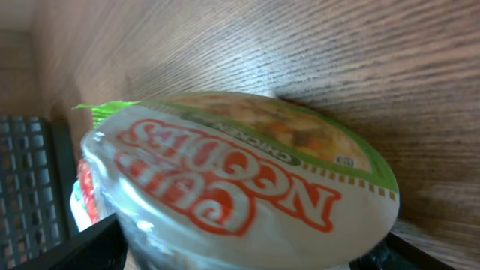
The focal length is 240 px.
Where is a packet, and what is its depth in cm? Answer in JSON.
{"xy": [245, 187], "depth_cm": 7.0}
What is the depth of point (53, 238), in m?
0.465
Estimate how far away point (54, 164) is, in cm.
47.6
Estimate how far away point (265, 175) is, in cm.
7.4
